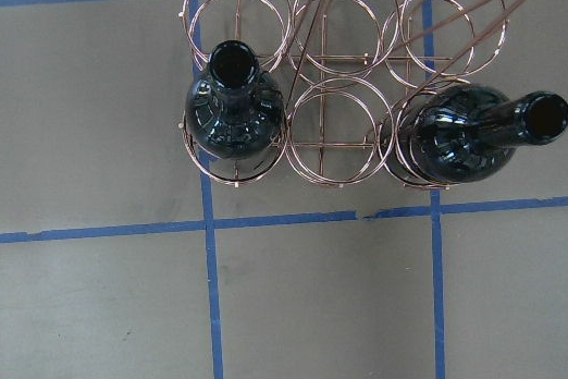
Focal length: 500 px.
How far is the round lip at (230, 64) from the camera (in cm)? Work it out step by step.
Actual span ~ 2.5 cm
Opposite edges: (211, 74), (254, 53)
Apparent span = sqrt((254 - 211)**2 + (74 - 53)**2) = 48 px
Distance from the camera = focal length * actual span / apparent span = 500 * 2.5 / 48 = 26.0 cm
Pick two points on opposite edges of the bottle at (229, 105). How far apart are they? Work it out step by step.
Actual span ~ 6.9 cm
Opposite edges: (192, 134), (269, 76)
Apparent span = sqrt((269 - 192)**2 + (134 - 76)**2) = 96 px
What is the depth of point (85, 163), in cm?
52.0
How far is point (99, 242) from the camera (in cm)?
52.7
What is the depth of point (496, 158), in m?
0.350
